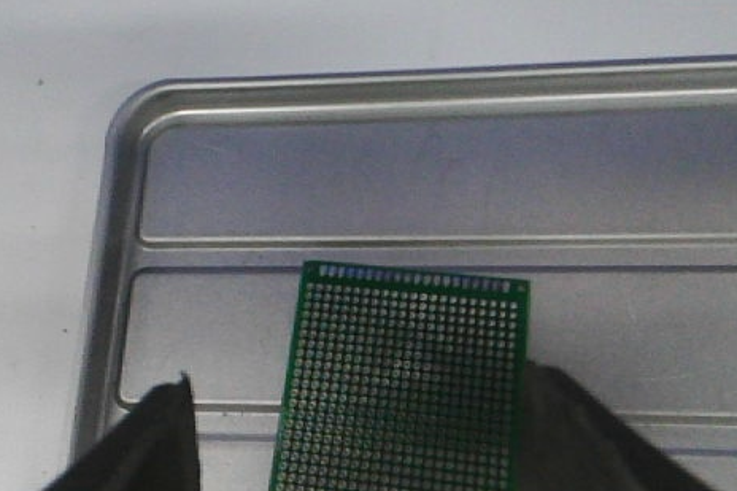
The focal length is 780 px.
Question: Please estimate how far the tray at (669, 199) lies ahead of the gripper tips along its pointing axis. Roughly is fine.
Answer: About 0.10 m, forward only.

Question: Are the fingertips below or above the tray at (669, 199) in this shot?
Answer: The fingertips appear below the tray at (669, 199) in the shot.

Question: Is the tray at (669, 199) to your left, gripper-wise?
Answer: Nope

